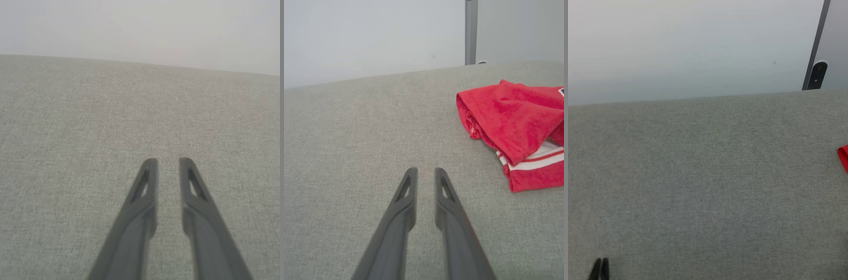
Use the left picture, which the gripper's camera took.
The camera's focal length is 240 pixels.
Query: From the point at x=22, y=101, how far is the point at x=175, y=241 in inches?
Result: 10.0
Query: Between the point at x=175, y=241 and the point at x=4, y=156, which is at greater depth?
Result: point at x=4, y=156
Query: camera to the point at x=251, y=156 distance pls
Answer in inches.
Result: 9.6
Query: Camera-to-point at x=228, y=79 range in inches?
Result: 15.8
